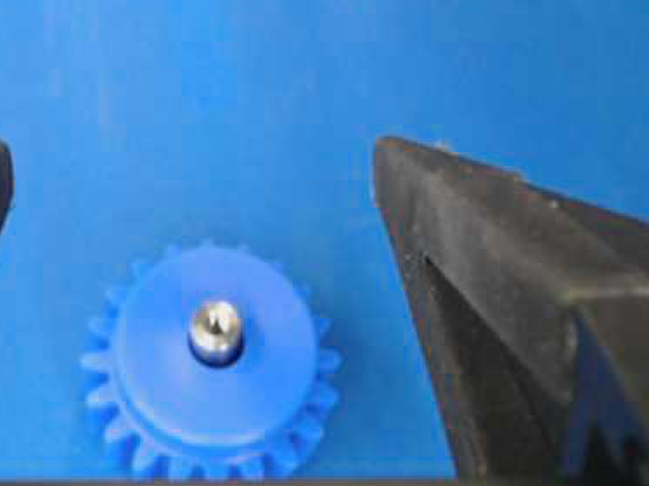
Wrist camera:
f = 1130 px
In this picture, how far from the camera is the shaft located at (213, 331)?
approximately 258 mm
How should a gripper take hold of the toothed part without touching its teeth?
Grip the smooth round hub.
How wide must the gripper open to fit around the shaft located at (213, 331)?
approximately 12 mm
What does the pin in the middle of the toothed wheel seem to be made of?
It seems to be made of shiny metal.
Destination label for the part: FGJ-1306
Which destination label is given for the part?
The part's destination label is FGJ-1306.
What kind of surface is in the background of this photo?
The background is a plain, smooth blue surface.
